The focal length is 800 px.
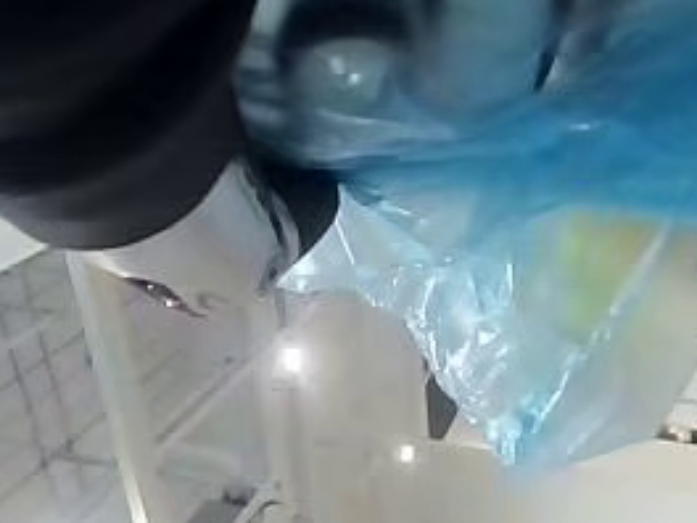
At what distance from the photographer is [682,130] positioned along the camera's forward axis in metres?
0.116

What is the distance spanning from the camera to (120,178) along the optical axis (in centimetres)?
8.4

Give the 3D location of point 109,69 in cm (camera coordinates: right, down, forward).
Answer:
(-2.1, -1.7, 7.0)

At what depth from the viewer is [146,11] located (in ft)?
0.222

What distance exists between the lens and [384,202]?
137mm

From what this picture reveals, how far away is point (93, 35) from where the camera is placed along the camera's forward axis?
65mm

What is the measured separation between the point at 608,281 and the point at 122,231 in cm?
7.9

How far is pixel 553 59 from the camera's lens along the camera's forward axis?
11.2cm

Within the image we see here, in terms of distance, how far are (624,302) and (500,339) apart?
0.024 metres

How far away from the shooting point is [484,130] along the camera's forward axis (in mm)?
121

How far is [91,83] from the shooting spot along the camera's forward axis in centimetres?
7.0

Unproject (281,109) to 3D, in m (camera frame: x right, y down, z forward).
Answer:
(-0.010, -0.022, 0.116)

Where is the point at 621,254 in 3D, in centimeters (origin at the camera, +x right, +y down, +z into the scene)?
(4.5, -0.1, 13.2)

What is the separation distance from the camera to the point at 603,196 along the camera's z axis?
0.414 ft

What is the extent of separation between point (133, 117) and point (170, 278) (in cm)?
5.1
